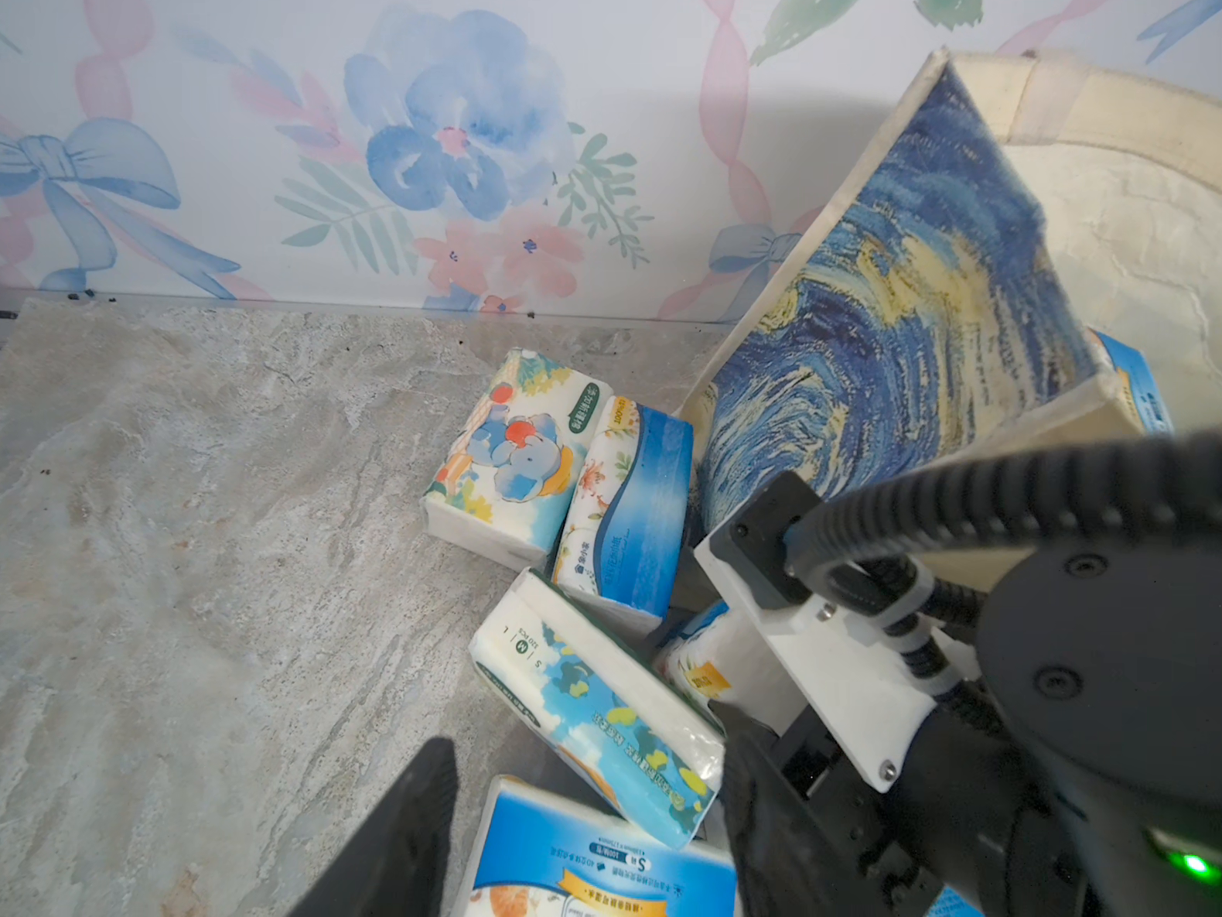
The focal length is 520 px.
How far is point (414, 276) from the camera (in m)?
0.46
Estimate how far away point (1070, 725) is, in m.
0.09
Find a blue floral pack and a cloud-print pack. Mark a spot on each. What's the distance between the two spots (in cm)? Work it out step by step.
Blue floral pack: pixel (632, 501), depth ~ 32.4 cm
Cloud-print pack: pixel (599, 711), depth ~ 26.4 cm
Gap in the image plane ~ 9.8 cm
Depth gap = 32.4 - 26.4 = 6.0 cm
Total distance = sqrt(gap in the image plane**2 + depth gap**2) = sqrt(9.8**2 + 6.0**2) = 11.5 cm
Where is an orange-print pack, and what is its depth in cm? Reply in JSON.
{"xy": [599, 866], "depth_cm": 25.2}
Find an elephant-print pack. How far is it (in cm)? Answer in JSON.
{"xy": [510, 456], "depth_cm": 35.4}
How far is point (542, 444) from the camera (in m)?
0.36
